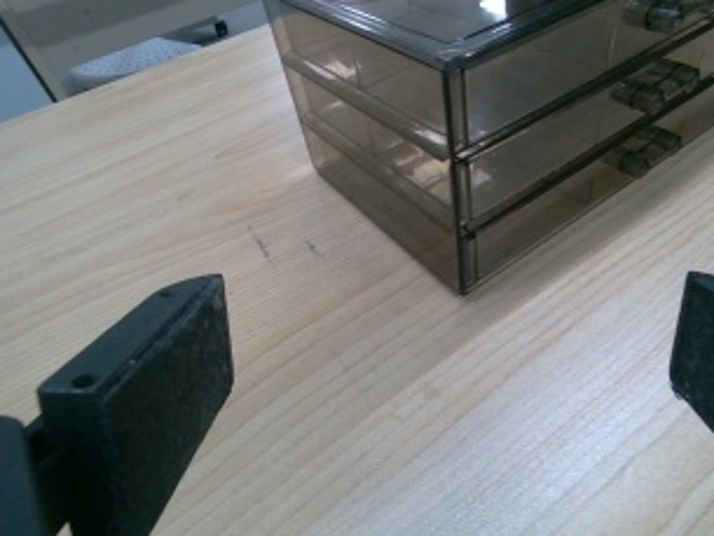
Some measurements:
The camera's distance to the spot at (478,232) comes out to 19.7 cm.
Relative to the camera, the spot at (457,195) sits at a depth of 17.8 cm.
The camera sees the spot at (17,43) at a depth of 112.8 cm.
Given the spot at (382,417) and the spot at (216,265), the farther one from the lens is the spot at (216,265).
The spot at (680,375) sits 9.1 cm from the camera.
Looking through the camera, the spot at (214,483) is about 18.2 cm away.
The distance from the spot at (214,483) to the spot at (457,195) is 13.3 cm.
